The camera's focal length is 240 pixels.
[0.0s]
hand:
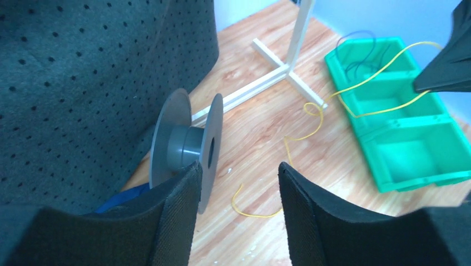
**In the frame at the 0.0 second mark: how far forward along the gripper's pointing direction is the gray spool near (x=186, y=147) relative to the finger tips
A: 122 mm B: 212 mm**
A

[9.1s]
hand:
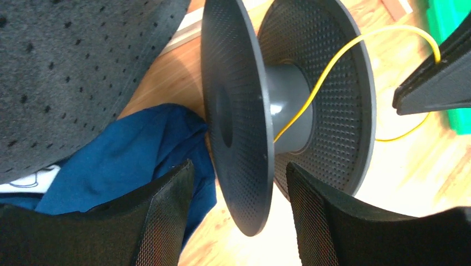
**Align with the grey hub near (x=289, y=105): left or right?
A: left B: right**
B

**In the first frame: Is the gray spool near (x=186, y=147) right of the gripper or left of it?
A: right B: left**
B

